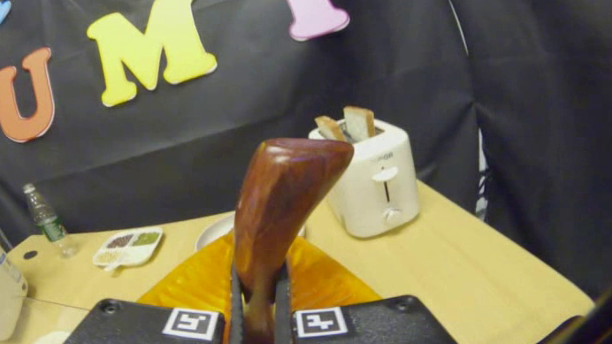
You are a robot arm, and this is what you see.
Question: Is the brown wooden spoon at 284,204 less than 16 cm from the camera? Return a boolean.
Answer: true

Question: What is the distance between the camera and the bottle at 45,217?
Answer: 44.7 cm

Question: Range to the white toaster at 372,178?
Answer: 39.0 cm

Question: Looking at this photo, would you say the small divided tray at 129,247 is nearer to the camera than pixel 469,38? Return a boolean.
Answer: true

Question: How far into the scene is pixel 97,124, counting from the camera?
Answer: 62.5 cm

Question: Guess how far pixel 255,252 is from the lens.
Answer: 9.4 cm

